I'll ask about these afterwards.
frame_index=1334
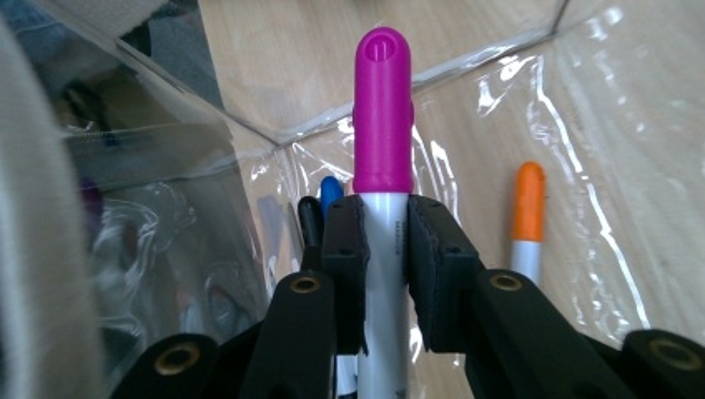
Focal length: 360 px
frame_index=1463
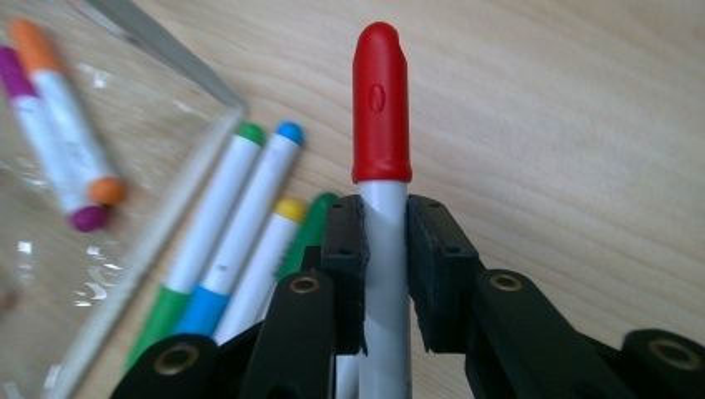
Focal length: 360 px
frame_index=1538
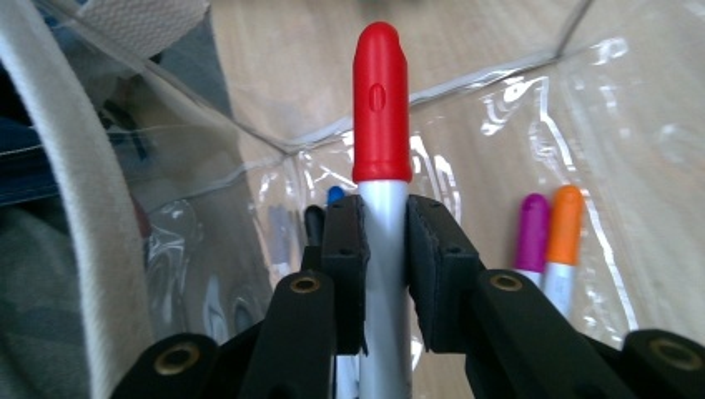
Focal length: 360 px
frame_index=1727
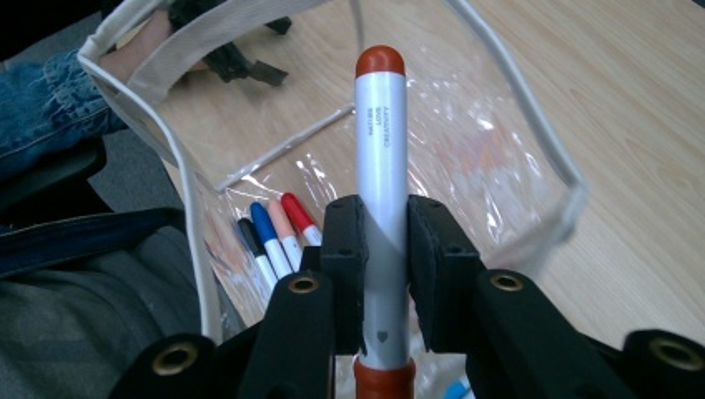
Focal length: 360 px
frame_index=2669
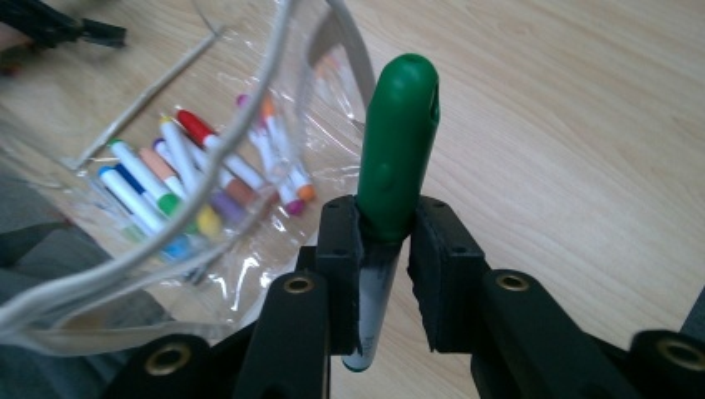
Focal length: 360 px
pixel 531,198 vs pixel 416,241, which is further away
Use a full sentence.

Between pixel 531,198 and pixel 416,241, the greater distance from the camera belongs to pixel 531,198.

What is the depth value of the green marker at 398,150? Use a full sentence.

From the lens, the green marker at 398,150 is about 0.085 m away.

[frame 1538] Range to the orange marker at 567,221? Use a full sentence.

Relative to the camera, the orange marker at 567,221 sits at a depth of 0.208 m.

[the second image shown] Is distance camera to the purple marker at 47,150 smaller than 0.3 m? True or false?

true

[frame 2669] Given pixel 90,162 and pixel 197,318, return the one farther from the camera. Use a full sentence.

From the camera's viewpoint, the farther of pixel 90,162 and pixel 197,318 is pixel 90,162.

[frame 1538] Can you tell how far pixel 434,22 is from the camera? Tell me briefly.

In camera coordinates, pixel 434,22 has a depth of 0.260 m.

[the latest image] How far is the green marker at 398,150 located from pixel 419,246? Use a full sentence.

In the real scene, the green marker at 398,150 and pixel 419,246 are separated by 0.026 m, point to point.

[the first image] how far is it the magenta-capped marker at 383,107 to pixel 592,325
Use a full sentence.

As the crow flies, the magenta-capped marker at 383,107 to pixel 592,325 is 0.188 m.

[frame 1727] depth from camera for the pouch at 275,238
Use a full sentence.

The distance from the camera to the pouch at 275,238 is 0.351 m.

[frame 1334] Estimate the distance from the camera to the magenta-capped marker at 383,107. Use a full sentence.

The distance between the lens and the magenta-capped marker at 383,107 is 0.108 m.

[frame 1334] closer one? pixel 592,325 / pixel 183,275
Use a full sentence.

In the depth comparison of pixel 592,325 and pixel 183,275, the closer one is pixel 592,325.

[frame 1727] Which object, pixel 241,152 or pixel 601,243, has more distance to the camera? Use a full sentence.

Between pixel 241,152 and pixel 601,243, the more distant from the lens is pixel 241,152.

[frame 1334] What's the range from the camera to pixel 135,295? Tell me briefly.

The camera is separated from pixel 135,295 by 0.256 m.

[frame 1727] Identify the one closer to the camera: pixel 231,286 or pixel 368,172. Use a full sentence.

Between pixel 231,286 and pixel 368,172, the one closer to the camera is pixel 368,172.

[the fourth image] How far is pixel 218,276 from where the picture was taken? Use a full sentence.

From where the picture was taken, pixel 218,276 is about 0.358 m away.

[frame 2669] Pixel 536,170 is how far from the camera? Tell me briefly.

The camera sees pixel 536,170 at a depth of 0.320 m.

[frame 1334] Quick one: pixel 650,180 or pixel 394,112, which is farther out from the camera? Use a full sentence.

Of pixel 394,112 and pixel 650,180, the more remote from the camera is pixel 650,180.

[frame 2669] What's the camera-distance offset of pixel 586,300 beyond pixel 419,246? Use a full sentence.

How much farther pixel 586,300 is than pixel 419,246 from the camera: 0.190 m.

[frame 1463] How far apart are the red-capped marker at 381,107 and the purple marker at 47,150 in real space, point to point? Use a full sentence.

Measured in 3D, the distance from the red-capped marker at 381,107 to the purple marker at 47,150 is 0.195 m.

